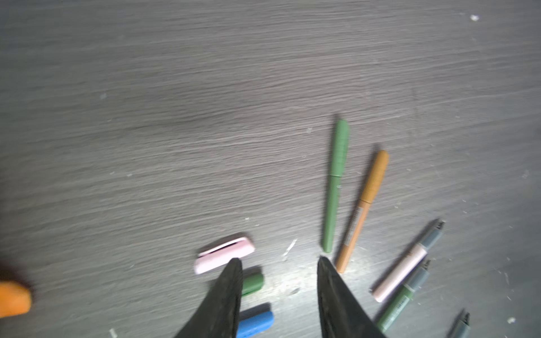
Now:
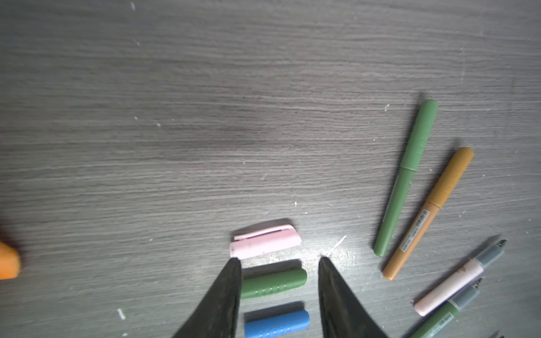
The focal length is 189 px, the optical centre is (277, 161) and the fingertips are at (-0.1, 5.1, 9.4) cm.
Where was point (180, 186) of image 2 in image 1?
[151, 219]
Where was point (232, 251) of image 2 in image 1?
[197, 266]
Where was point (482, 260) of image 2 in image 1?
[425, 243]
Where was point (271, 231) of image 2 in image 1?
[228, 245]
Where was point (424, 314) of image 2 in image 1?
[381, 300]
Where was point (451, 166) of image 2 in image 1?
[374, 167]
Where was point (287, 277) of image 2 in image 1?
[247, 282]
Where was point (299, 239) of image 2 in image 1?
[252, 248]
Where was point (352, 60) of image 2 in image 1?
[273, 101]
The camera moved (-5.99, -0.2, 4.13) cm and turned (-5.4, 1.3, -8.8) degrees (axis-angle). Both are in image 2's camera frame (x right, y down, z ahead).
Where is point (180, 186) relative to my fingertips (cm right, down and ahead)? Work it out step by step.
In image 1: (151, 219)
Lens distortion: small
Without the rotation = (151, 219) rotated by (5.4, -1.3, 8.8) degrees = (141, 181)
Shift in x = 141 − 180 = -39 px
Pixels from centre = 141 − 277 = -136 px
Depth = (focal length × move right − pixels from centre × move ahead) / shift = (189 × (-5.99) − (-136) × 4.13) / (-39) = (-1132.11 − (-561.68)) / (-39) = -570.43 / (-39) = 14.6 cm
Right of the camera = (x − centre x) × depth / focal length = (180 − 277) × 14.6 / 189 = -7.5 cm
Down from the camera = (y − centre y) × depth / focal length = (186 − 161) × 14.6 / 189 = 1.9 cm
Offset = (right, down, depth) − fingertips = (-7.5, 1.9, 14.6) − (-0.1, 5.1, 9.4) = (-7.4, -3.2, 5.2) cm
Between the fingers? no
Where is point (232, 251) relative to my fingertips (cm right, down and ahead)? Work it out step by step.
In image 1: (197, 266)
Lens distortion: small
Without the rotation = (197, 266) rotated by (5.4, -1.3, 8.8) degrees = (182, 232)
Shift in x = 182 − 232 = -50 px
Pixels from centre = 182 − 277 = -95 px
Depth = (focal length × move right − pixels from centre × move ahead) / shift = (189 × (-5.99) − (-95) × 4.13) / (-50) = (-1132.11 − (-392.35)) / (-50) = -739.76 / (-50) = 14.8 cm
Right of the camera ≈ -3.5 cm
Down from the camera ≈ 6.6 cm
Offset = (right, down, depth) − fingertips = (-3.5, 6.6, 14.8) − (-0.1, 5.1, 9.4) = (-3.4, 1.5, 5.4) cm
Between the fingers? no
